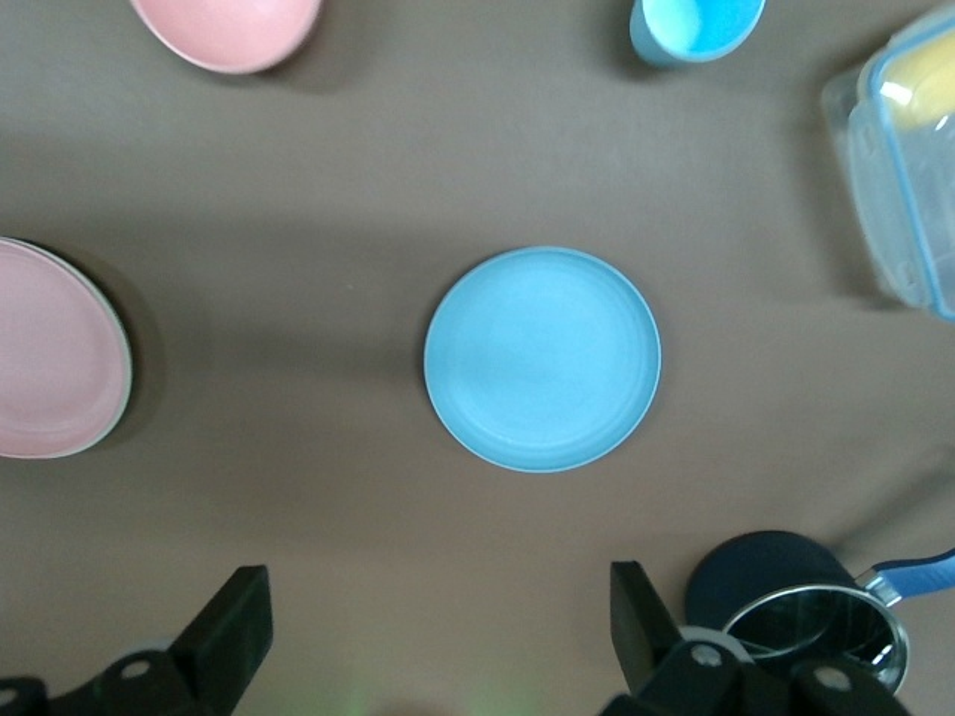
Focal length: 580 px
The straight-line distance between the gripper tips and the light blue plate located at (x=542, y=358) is 0.358 m.
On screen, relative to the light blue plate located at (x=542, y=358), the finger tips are lower.
